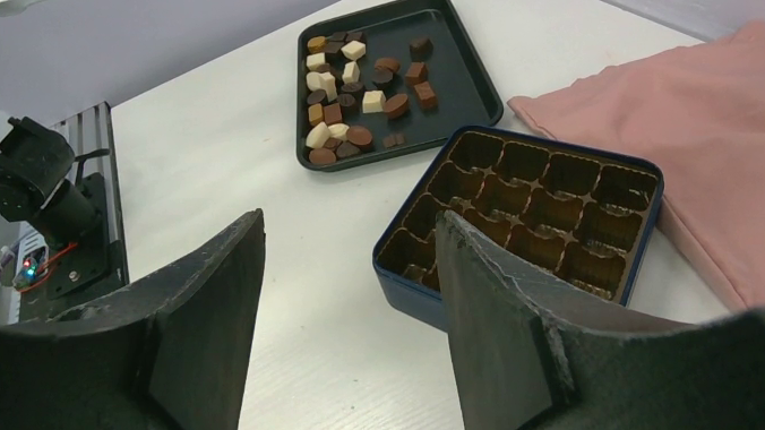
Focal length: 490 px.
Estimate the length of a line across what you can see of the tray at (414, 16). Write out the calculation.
Physical size: about 24.1 cm
Edge pixels: (297, 106), (477, 56)
Apparent size = sqrt((477 - 297)^2 + (106 - 56)^2) = 187 px
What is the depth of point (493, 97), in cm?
55.3
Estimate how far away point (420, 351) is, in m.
0.390
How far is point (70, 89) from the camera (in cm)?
81.1
